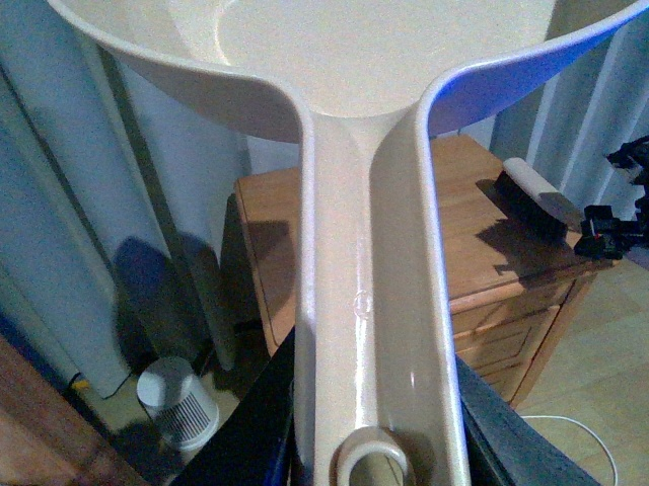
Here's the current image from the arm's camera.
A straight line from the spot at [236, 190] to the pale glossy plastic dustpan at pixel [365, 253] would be 67.8 cm long.
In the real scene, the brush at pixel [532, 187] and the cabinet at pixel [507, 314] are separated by 18.3 cm, point to point.
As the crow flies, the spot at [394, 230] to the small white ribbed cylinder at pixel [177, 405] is 82.5 cm.
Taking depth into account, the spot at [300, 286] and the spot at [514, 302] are 55.4 cm apart.
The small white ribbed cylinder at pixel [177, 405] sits 79.2 cm from the camera.
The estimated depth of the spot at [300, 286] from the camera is 7.7 cm.
